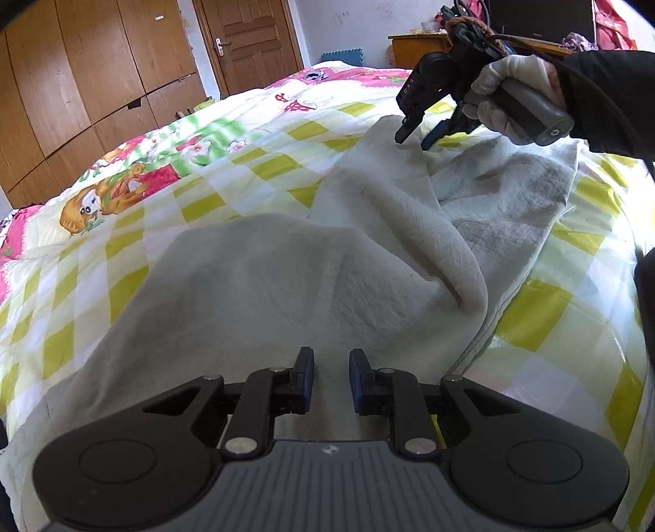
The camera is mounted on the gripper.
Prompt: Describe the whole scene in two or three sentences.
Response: A grey cloth lies on a bed with a yellow-green and white checked cover and a colourful cartoon print further back. A gloved hand at the upper right holds a black gripper device over the cloth, while another black gripper sits open at the bottom of the view. Wooden cabinets, a brown door and a cluttered desk are in the background.

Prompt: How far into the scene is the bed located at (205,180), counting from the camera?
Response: About 42.3 cm

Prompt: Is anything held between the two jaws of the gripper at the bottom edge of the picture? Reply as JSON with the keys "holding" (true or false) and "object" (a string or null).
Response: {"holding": false, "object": null}

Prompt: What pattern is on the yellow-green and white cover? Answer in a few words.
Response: Large checks

